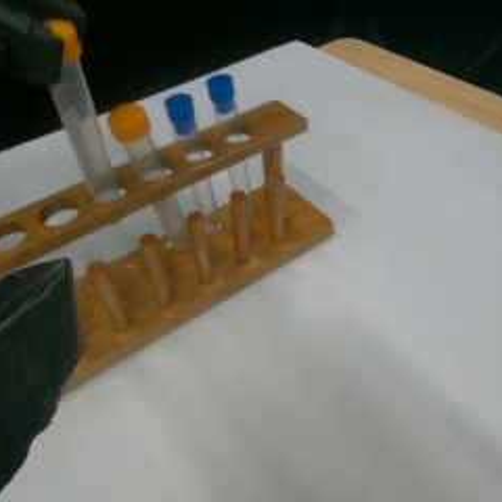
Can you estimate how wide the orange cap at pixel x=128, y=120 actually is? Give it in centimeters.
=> ~1.8 cm
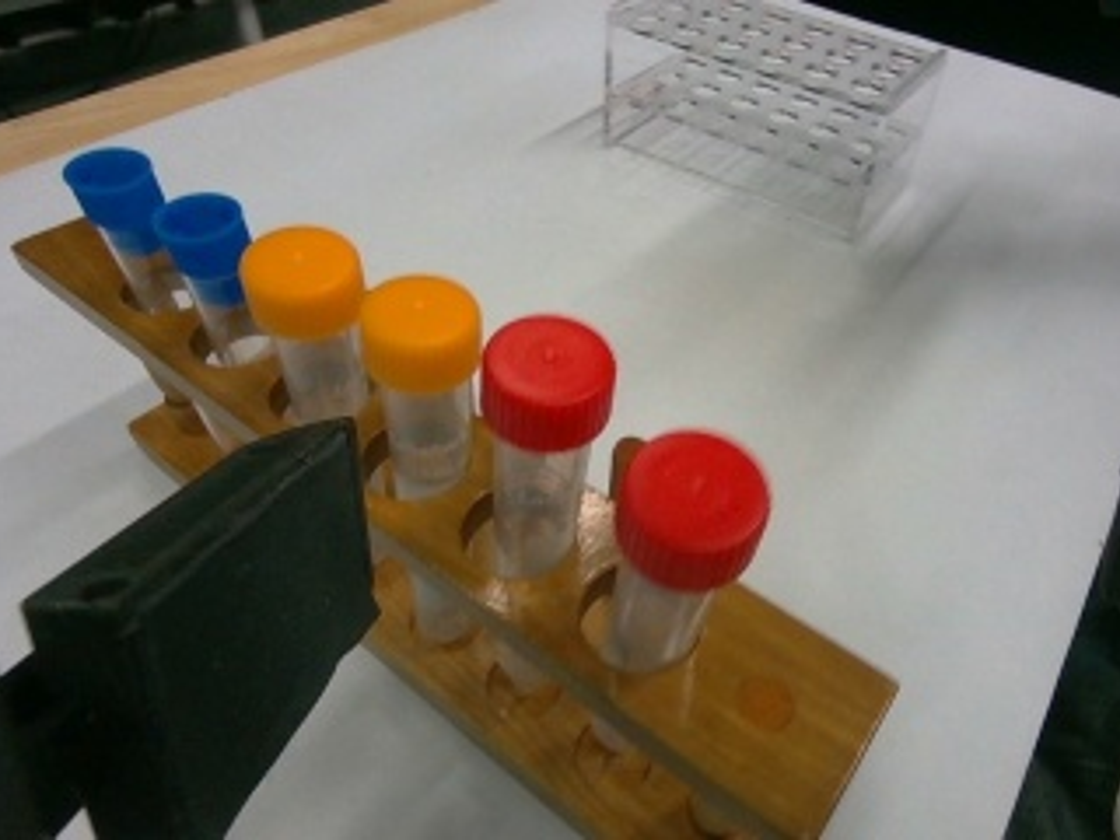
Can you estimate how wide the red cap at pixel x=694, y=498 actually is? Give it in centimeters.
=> ~2.0 cm
